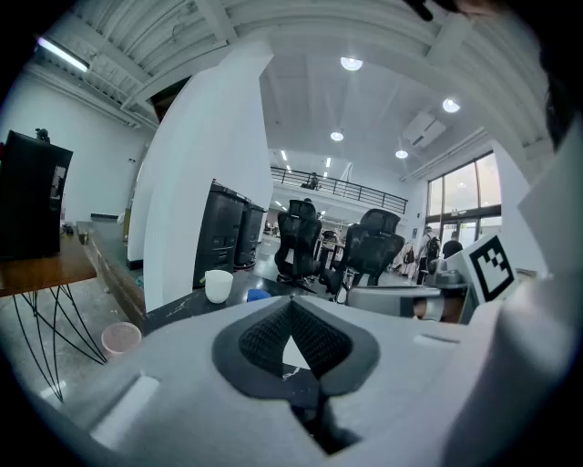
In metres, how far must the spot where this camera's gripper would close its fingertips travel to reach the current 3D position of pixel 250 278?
0.562

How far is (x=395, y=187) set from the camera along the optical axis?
5903 millimetres

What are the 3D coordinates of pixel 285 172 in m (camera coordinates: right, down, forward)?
(-0.267, -2.945, 6.585)

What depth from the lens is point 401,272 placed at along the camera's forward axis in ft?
16.528

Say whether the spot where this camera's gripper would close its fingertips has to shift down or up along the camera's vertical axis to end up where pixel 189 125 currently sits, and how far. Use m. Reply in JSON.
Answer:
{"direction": "up", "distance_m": 0.595}

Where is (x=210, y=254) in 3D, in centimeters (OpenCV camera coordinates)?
(-69.7, 19.8, 109.0)

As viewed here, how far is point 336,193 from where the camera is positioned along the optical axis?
21.256 feet

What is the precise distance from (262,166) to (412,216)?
7.133 metres

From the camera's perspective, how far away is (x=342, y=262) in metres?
1.095

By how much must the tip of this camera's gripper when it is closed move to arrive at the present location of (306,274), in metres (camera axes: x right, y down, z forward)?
(0.163, 0.414, 1.345)

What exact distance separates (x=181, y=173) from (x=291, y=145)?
22.250 feet

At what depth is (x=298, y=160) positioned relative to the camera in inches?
253.05

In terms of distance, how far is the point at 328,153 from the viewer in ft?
19.420

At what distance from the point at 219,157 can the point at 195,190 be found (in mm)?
267

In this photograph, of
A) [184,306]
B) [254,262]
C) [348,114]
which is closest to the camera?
[184,306]

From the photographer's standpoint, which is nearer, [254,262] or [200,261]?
[200,261]

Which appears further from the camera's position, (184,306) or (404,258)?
(404,258)

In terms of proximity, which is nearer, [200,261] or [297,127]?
[200,261]

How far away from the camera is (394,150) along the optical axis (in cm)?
472.5

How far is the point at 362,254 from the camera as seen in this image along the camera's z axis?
1.006m

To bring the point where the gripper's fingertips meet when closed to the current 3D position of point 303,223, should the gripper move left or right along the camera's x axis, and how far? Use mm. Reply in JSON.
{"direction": "right", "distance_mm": 121}

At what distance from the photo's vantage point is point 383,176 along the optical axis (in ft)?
19.459

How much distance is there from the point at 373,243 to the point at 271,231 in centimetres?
555.4

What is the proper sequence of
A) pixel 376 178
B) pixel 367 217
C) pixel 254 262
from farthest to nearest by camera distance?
pixel 376 178 → pixel 254 262 → pixel 367 217

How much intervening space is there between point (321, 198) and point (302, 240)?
17.307ft

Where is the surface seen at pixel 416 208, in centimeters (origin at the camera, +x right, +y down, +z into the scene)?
(613.5, -112.0, 526.7)

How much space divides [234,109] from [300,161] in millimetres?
6383
